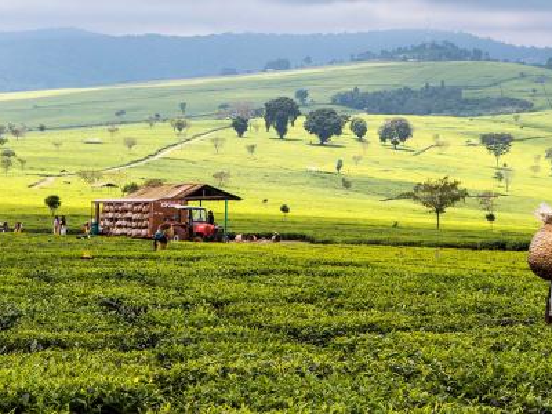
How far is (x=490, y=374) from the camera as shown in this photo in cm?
1833

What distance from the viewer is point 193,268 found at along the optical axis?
4223cm

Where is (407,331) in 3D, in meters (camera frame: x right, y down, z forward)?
(3.39, 3.21, 25.03)

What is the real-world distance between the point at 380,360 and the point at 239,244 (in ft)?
151

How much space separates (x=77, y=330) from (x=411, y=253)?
38.5m

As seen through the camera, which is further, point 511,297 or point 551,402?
point 511,297

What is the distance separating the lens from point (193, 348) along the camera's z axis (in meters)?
22.2

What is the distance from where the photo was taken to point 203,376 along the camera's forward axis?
18225mm

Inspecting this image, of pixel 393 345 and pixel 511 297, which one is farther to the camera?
pixel 511 297

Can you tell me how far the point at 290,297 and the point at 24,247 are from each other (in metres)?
31.1

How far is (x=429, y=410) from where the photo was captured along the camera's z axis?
15310mm

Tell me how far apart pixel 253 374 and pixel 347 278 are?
20900 mm

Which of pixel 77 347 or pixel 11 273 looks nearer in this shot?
pixel 77 347

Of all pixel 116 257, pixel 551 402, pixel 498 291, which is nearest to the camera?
pixel 551 402

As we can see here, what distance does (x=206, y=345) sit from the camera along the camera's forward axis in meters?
22.6

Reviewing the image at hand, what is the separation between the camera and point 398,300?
103ft

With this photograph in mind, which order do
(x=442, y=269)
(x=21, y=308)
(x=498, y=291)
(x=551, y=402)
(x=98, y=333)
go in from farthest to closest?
(x=442, y=269) → (x=498, y=291) → (x=21, y=308) → (x=98, y=333) → (x=551, y=402)

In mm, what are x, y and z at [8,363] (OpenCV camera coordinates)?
(-5306, 3113, 19382)

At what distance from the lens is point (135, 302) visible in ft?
99.2

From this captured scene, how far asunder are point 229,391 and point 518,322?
42.2ft

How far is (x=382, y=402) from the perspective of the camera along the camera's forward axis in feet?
52.1

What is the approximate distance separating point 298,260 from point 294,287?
499 inches

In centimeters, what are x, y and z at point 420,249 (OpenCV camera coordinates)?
(1019, 297, 6877)
